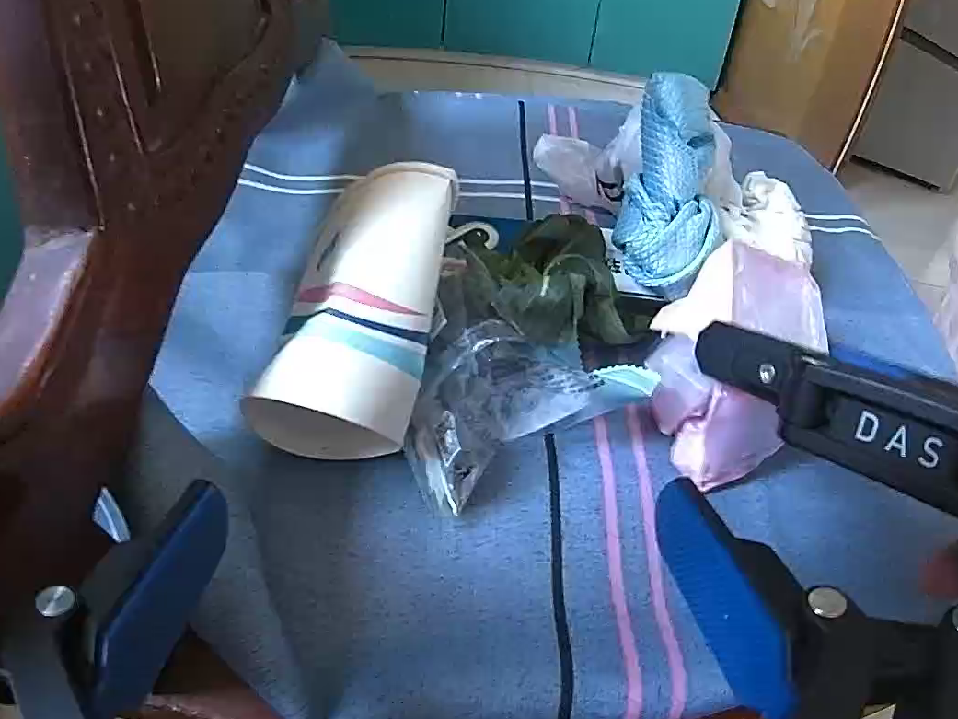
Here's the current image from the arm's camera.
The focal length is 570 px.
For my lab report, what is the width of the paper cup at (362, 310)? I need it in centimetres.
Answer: approximately 4.2 centimetres
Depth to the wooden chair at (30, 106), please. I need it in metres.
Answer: approximately 0.105 metres
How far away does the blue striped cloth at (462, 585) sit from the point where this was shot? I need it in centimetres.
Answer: approximately 16.3 centimetres
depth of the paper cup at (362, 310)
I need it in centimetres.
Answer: approximately 15.9 centimetres
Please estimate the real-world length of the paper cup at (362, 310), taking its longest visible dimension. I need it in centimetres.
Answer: approximately 10.1 centimetres
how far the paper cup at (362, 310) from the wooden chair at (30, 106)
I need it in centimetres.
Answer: approximately 10.8 centimetres
